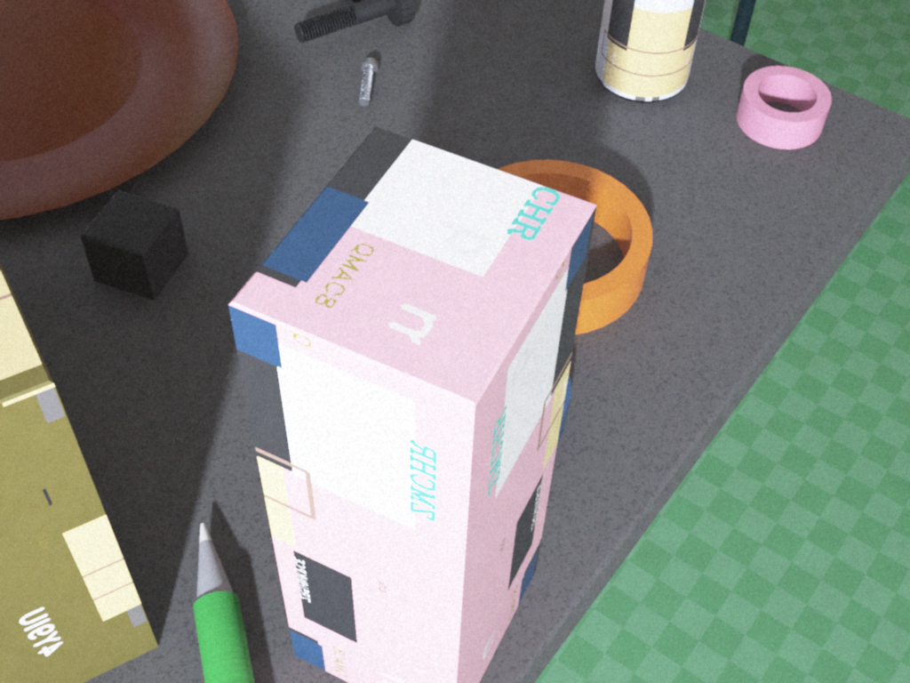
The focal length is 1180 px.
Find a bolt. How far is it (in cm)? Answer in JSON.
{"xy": [355, 17], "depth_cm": 67.8}
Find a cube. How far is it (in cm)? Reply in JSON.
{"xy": [135, 245], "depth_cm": 53.8}
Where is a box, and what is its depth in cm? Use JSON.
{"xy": [411, 405], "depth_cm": 28.4}
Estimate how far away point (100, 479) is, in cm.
49.7
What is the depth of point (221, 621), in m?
0.439
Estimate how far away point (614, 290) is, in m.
0.540
